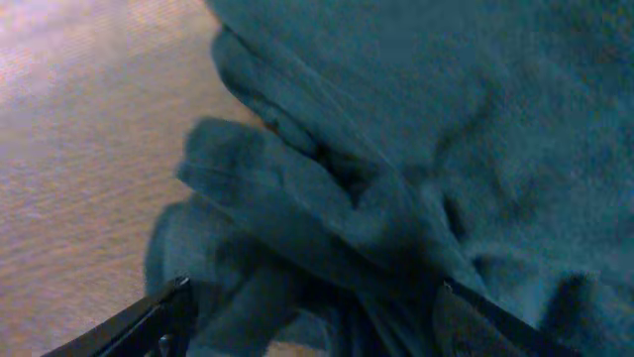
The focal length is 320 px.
<question>After going 2 cm forward, am I still short of the black T-shirt @ x=396, y=149?</question>
<answer>Yes</answer>
<question>does the gripper need to shift right to line up with the black T-shirt @ x=396, y=149</question>
<answer>Yes</answer>
<question>Homework: in the wrist camera image, how far above or below the gripper axis is the black T-shirt @ x=396, y=149? Measure in centimeters. Reply in plain English.</question>
<answer>A correction of 2.8 cm up.</answer>
